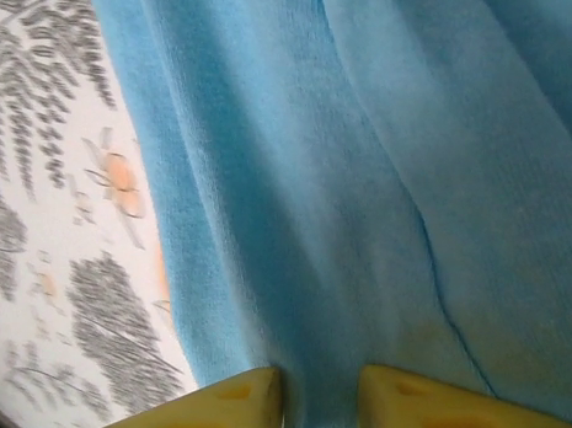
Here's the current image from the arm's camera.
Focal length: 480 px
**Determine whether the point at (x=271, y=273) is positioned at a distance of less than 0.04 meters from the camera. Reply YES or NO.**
NO

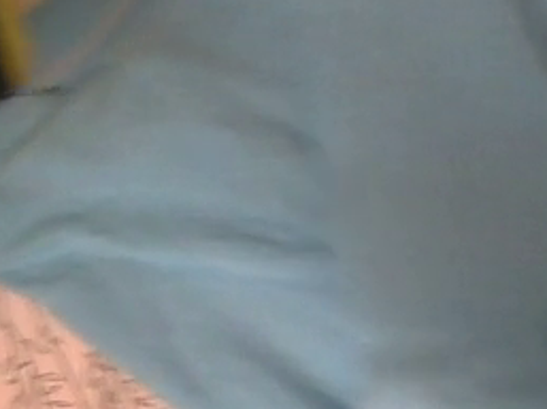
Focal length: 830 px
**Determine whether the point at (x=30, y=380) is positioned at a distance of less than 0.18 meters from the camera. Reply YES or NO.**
NO

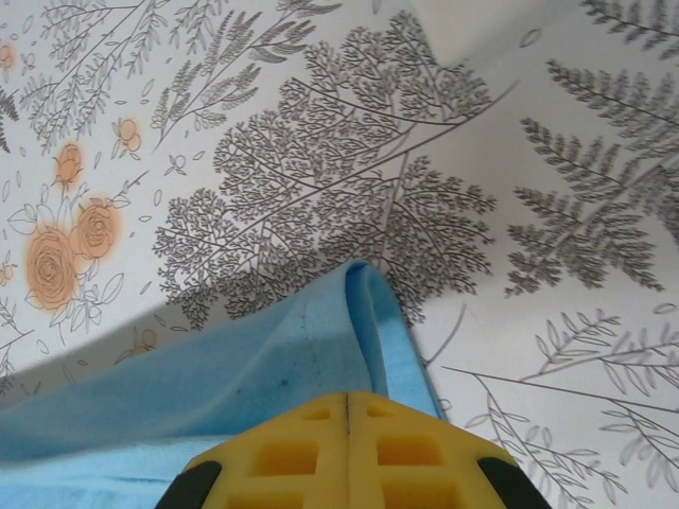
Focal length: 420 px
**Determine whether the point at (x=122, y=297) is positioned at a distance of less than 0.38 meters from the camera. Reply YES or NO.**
YES

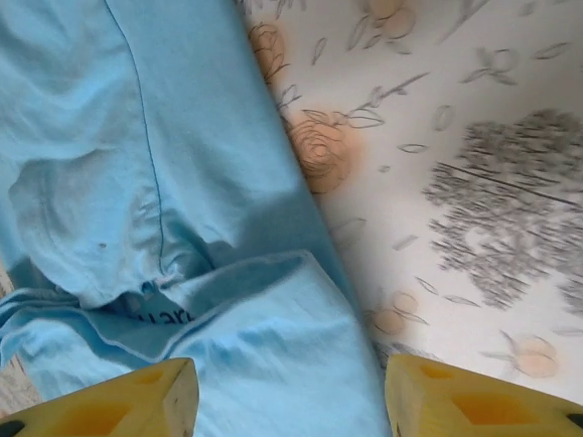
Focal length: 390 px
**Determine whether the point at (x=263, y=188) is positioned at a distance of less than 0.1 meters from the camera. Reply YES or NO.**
NO

